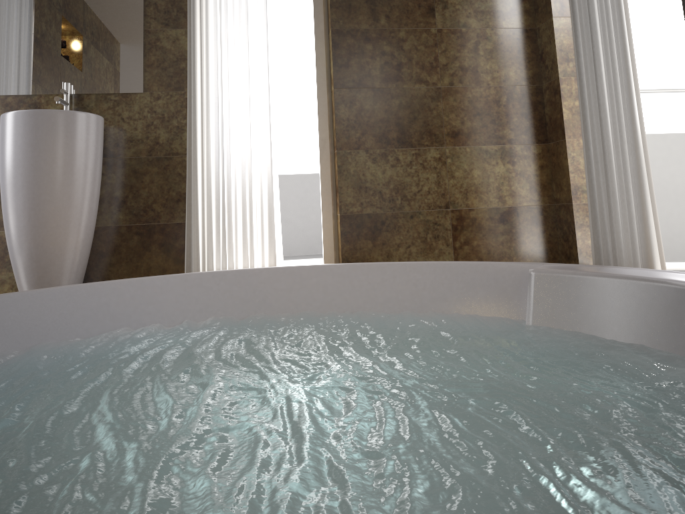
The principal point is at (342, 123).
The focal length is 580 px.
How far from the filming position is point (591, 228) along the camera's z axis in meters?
2.90

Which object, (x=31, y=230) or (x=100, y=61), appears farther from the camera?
(x=100, y=61)

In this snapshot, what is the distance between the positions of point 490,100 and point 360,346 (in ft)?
7.90

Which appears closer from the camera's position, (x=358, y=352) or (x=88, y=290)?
(x=358, y=352)

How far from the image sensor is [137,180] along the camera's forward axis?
3.09 metres

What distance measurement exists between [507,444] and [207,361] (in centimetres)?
68

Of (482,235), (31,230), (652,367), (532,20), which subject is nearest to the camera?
(652,367)

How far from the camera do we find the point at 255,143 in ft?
10.4

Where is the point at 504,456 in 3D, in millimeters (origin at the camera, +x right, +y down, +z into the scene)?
(189, 387, 673)

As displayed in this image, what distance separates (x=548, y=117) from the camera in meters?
3.42

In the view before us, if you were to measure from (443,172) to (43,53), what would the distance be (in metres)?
2.30

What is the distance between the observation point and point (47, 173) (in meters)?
2.62

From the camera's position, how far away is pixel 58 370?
1159 mm

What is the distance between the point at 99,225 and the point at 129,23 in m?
1.11

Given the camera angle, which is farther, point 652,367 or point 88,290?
point 88,290

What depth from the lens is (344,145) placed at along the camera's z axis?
10.7 feet

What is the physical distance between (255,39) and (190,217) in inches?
40.9

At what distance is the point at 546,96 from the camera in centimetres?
345

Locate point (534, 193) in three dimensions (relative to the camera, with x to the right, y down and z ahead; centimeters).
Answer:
(112, 41, 338)

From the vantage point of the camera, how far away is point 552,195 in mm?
3388

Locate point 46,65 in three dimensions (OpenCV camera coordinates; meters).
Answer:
(-1.59, -0.31, 3.11)

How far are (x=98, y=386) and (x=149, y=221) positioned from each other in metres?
2.12

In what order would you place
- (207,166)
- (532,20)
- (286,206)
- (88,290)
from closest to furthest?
(88,290)
(207,166)
(532,20)
(286,206)
